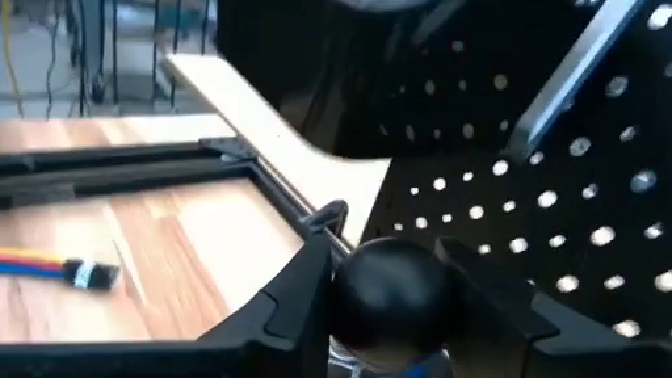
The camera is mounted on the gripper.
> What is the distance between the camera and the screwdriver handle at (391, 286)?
8.6 cm.
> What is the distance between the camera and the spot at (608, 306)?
16.3 cm.
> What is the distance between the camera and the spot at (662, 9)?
13.9 cm.
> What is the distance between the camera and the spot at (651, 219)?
14.9 cm.
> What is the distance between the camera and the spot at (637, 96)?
14.8 cm.
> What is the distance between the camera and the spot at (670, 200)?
14.4 cm.
